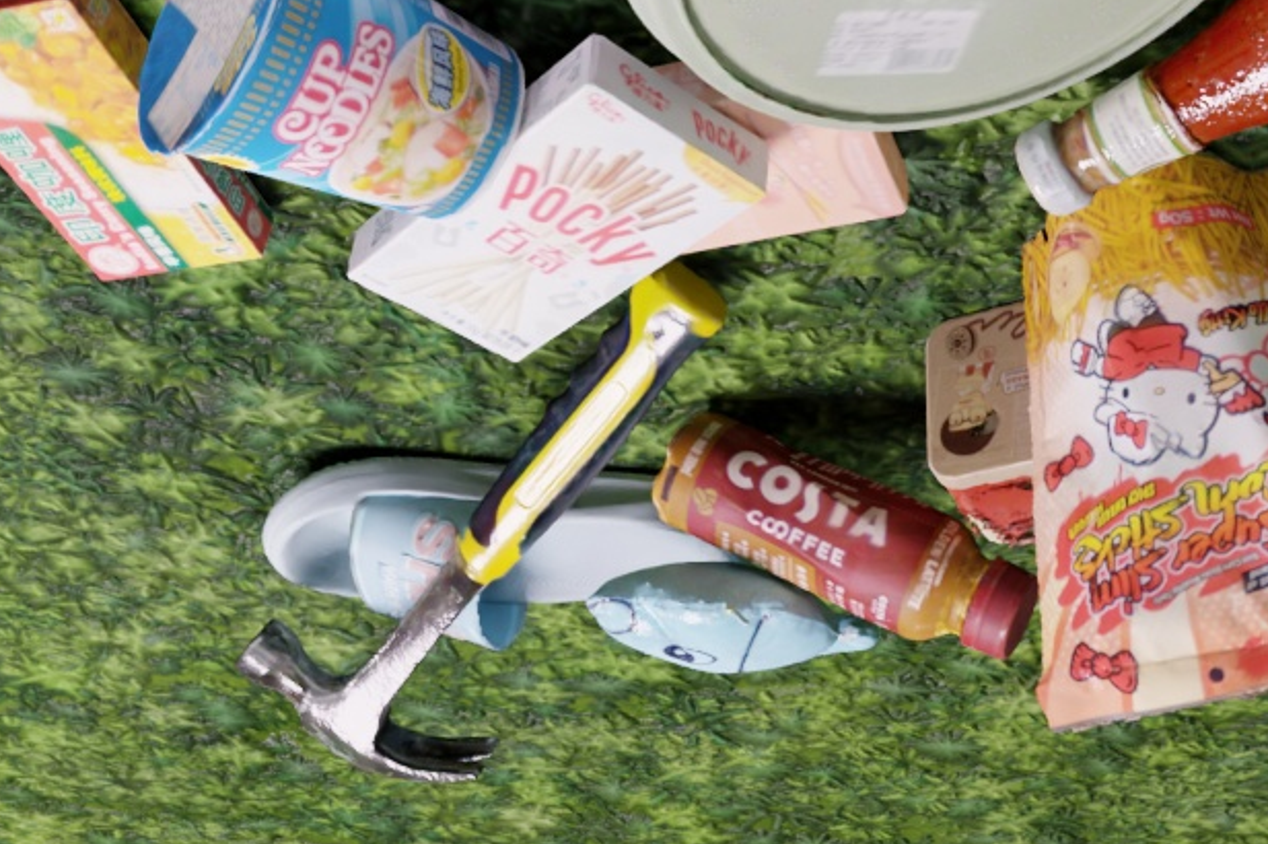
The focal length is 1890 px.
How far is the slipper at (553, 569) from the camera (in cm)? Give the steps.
Opposite edges: (266, 516), (732, 557)
True span across the view ≈ 23.4 cm
Span in the image = √((732 − 266)² + (557 − 516)²) = 468 px
Distance = focal length × true span / span in the image = 1890 × 23.4 / 468 = 94.5 cm
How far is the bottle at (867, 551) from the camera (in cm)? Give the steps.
Opposite edges: (667, 453), (1029, 622)
True span across the view ≈ 18.0 cm
Span in the image = √((1029 − 667)² + (622 − 453)²) = 400 px
Distance = focal length × true span / span in the image = 1890 × 18.0 / 400 = 85.0 cm
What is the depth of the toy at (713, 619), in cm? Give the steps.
Opposite edges: (599, 626), (869, 626)
True span across the view ≈ 12.9 cm
Span in the image = 869 − 599 = 270 px
Distance = focal length × true span / span in the image = 1890 × 12.9 / 270 = 90.3 cm
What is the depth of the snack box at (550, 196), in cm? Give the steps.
Opposite edges: (431, 320), (698, 98)
True span across the view ≈ 13.2 cm
Span in the image = √((698 − 431)² + (320 − 98)²) = 347 px
Distance = focal length × true span / span in the image = 1890 × 13.2 / 347 = 71.9 cm
